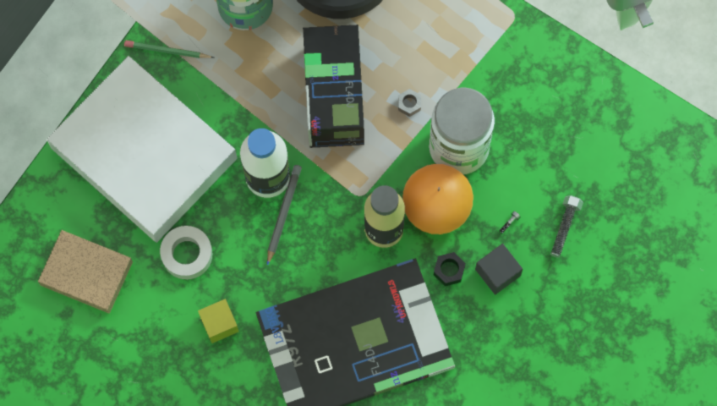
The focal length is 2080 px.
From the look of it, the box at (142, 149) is 2.34 m from the camera.
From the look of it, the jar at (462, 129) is 2.25 m from the camera.
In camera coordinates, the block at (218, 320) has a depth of 2.29 m.
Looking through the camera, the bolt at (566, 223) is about 2.34 m away.
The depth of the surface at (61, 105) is 3.16 m.
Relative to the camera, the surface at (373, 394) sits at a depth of 2.29 m.
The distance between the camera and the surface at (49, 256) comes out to 2.32 m.
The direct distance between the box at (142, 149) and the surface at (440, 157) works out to 0.33 m.
